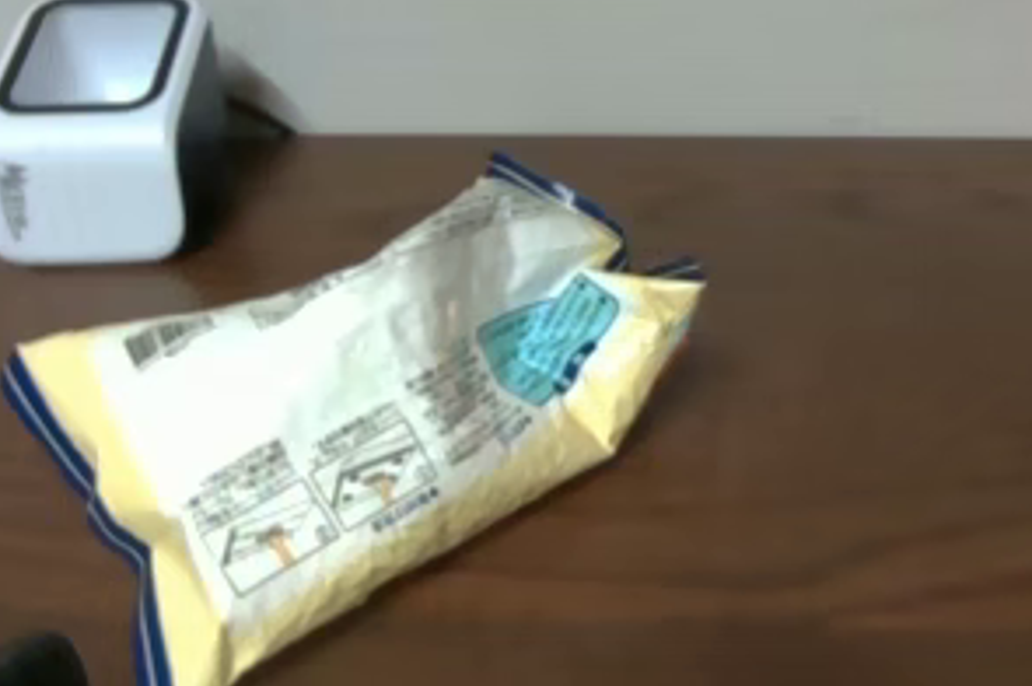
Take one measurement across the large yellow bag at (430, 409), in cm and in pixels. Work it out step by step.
Actual size ≈ 17.8 cm
Endpoints: (107, 539), (695, 303)
Size in the image = √((695 − 107)² + (539 − 303)²) = 634 px
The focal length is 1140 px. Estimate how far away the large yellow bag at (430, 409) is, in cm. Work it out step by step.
Depth = focal length × actual size ÷ size in the image = 1140 × 17.8 ÷ 634 = 32.0 cm
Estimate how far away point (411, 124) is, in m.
0.60
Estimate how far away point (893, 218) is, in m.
0.52
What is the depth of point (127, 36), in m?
0.51
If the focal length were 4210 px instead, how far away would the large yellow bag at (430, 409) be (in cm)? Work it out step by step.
Depth = focal length × actual size ÷ size in the image = 4210 × 17.8 ÷ 634 = 118.2 cm
